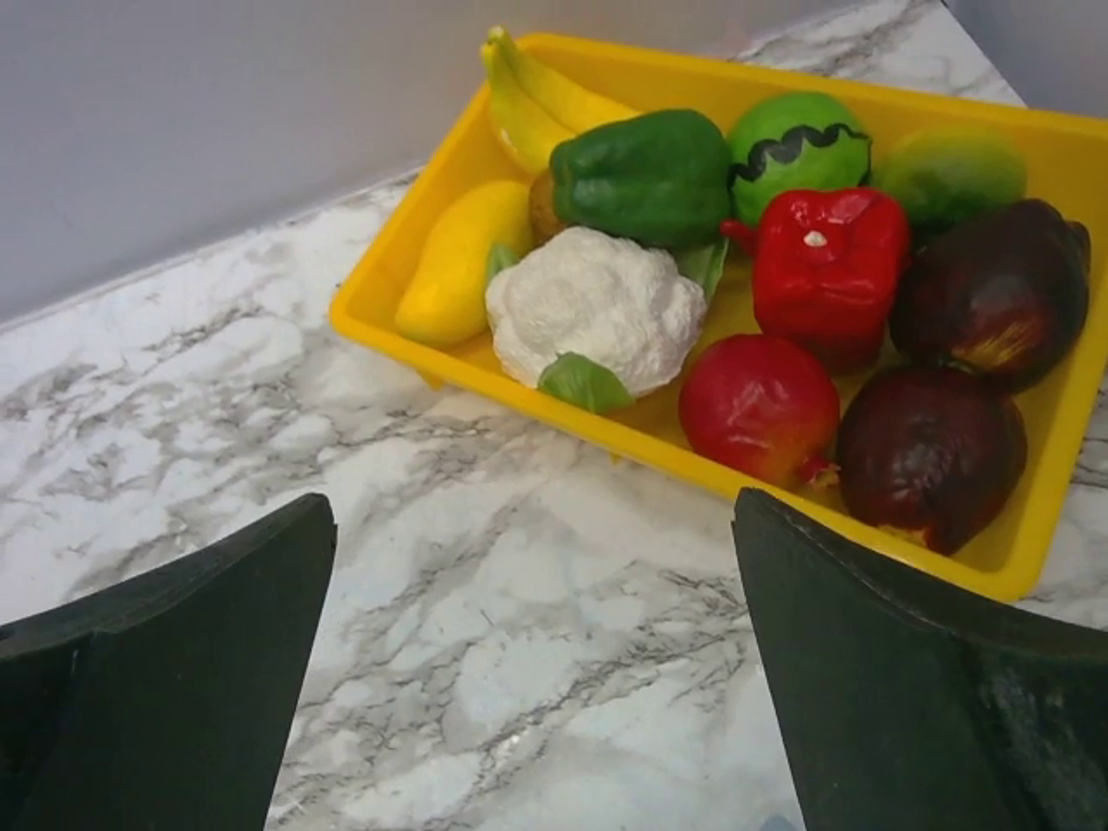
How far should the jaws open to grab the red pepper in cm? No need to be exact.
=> About 7 cm.
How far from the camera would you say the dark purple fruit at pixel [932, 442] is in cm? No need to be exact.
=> About 28 cm.
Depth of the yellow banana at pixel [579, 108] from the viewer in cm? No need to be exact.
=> About 44 cm.
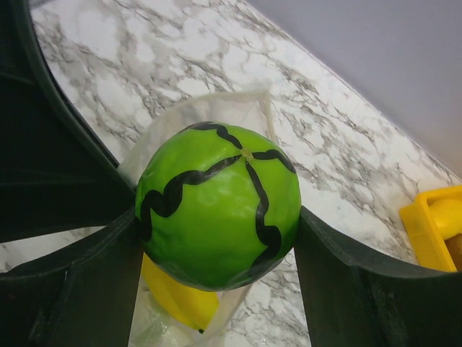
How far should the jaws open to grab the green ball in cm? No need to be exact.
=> About 7 cm.
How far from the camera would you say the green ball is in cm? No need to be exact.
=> About 10 cm.
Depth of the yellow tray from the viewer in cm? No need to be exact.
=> About 45 cm.
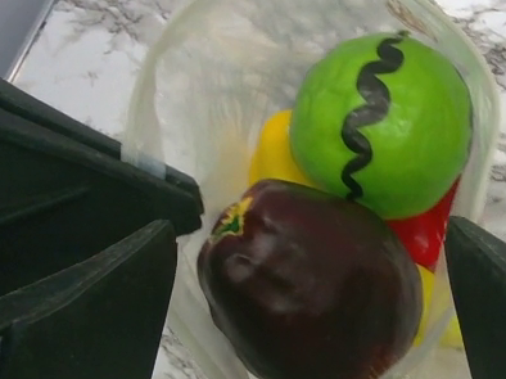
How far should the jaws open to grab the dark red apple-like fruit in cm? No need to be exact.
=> About 8 cm.
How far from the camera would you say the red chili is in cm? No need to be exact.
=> About 22 cm.
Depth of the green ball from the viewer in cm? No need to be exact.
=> About 19 cm.
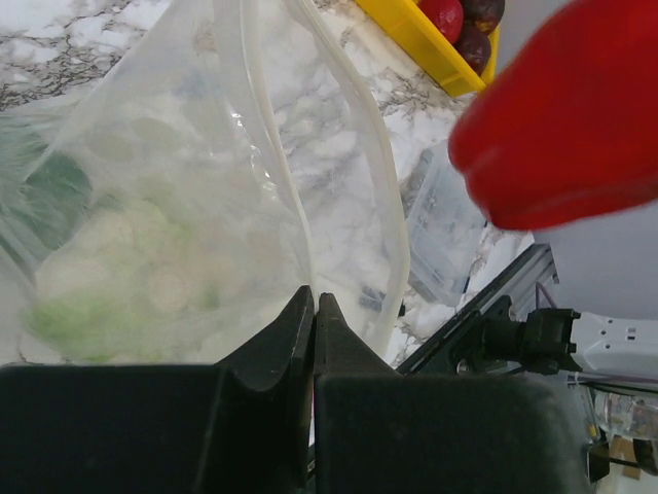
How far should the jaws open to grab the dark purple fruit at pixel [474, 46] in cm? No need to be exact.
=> About 6 cm.
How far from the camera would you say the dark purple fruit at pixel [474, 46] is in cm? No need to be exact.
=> About 58 cm.
